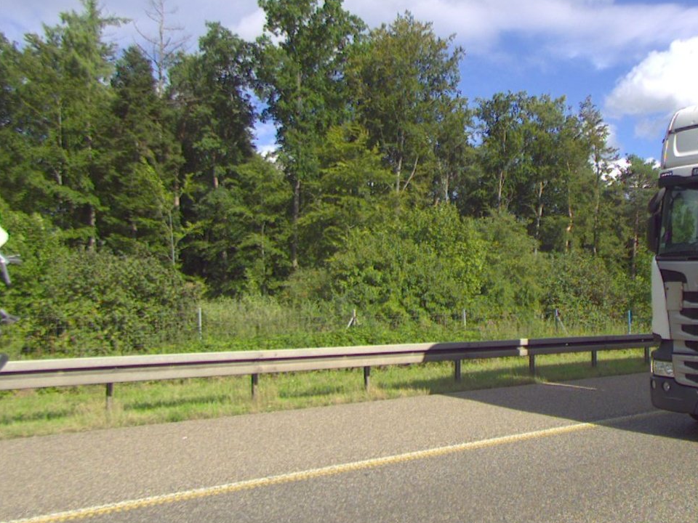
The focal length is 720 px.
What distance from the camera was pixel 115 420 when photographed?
873 cm

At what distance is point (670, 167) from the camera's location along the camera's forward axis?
7.82 m

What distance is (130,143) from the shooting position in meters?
58.0

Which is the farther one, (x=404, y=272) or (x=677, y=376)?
(x=404, y=272)

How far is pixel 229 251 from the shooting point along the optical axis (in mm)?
68091

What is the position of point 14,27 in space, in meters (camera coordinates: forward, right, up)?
(2.25, -0.98, 0.66)

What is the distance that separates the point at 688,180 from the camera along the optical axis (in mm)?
7693

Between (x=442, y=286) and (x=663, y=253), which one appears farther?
(x=442, y=286)

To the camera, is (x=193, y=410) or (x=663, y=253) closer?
(x=663, y=253)

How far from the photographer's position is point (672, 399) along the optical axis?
758 centimetres

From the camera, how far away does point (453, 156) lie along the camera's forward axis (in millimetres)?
79312

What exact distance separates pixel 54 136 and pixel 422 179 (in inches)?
1283

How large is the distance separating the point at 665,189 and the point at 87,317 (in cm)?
1258

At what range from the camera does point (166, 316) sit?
17.8 meters

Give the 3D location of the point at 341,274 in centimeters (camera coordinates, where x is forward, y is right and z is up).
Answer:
(2390, -21, -43)

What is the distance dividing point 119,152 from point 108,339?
46954 millimetres

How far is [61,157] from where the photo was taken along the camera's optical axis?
58.0 meters

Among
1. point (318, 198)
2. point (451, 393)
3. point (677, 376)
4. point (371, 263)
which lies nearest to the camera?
point (677, 376)

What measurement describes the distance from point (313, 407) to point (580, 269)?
19.3 metres

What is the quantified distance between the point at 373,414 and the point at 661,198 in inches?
166

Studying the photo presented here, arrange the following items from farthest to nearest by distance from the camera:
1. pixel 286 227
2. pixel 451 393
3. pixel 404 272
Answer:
pixel 286 227 > pixel 404 272 > pixel 451 393

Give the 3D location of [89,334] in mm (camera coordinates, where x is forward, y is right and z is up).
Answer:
(15321, -5301, -1469)

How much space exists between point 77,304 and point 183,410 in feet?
26.6
